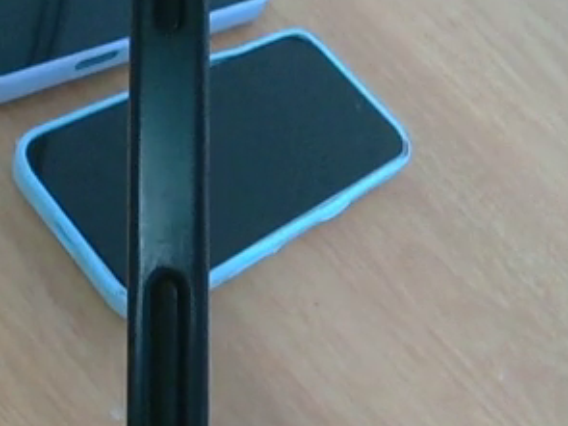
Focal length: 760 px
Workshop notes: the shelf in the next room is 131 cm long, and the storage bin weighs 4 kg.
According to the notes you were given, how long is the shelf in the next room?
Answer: 131 cm
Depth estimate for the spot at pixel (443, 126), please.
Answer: The depth is 0.355 m.
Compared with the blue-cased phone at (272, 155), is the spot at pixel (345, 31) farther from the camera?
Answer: yes
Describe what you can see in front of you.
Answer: A phone in a light blue case lies on a wood-grain surface, with part of another dark-screened device in a lavender case at the top left and a black bar crossing the view in front.
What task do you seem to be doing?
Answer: Possibly reaching for a phone
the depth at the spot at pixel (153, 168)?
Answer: Around 0.071 m.
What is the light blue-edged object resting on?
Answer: It is lying on a light wood-grain surface.
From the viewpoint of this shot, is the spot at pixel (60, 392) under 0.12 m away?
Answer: no
